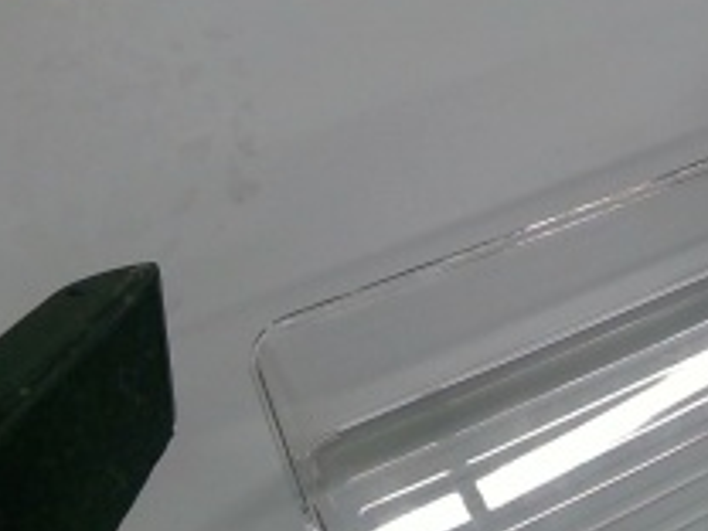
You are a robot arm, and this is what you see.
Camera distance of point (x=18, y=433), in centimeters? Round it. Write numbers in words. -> seven centimetres
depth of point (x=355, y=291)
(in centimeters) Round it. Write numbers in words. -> twenty-seven centimetres
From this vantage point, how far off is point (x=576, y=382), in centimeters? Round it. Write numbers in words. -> twenty-four centimetres
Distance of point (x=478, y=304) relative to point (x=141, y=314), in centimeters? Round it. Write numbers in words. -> nineteen centimetres
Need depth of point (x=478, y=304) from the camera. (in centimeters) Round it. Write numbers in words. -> twenty-six centimetres
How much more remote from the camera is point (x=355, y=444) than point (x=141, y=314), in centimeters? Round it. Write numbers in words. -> fifteen centimetres
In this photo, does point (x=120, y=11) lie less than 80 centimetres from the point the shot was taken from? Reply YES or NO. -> YES
